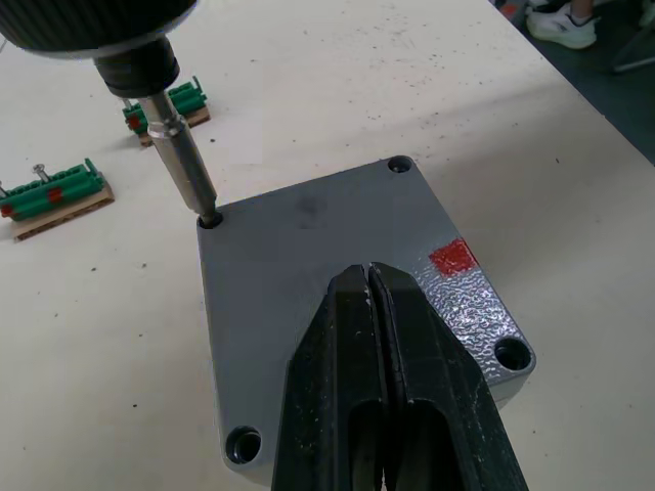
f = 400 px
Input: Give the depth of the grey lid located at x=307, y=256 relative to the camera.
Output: 11.1 centimetres, roughly.
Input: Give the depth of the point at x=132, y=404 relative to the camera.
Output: 14.5 centimetres, roughly.
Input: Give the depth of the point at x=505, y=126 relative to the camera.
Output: 21.5 centimetres, roughly.
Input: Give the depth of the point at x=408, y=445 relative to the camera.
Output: 6.0 centimetres, roughly.
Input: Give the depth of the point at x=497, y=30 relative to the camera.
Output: 27.3 centimetres, roughly.
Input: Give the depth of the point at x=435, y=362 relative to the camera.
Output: 6.4 centimetres, roughly.
